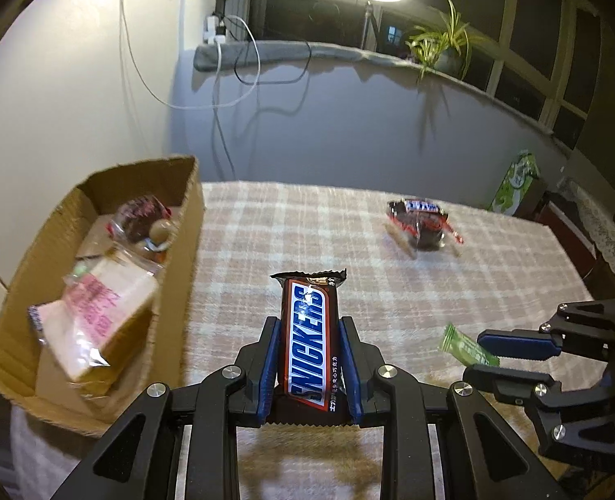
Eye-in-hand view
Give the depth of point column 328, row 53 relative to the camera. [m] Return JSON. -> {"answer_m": 0.494}
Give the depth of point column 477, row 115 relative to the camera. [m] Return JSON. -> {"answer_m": 0.598}
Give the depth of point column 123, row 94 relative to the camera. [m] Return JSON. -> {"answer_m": 0.289}
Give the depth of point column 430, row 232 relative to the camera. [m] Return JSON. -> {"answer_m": 0.249}
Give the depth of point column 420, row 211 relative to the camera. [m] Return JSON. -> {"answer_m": 0.277}
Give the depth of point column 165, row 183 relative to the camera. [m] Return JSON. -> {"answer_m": 0.249}
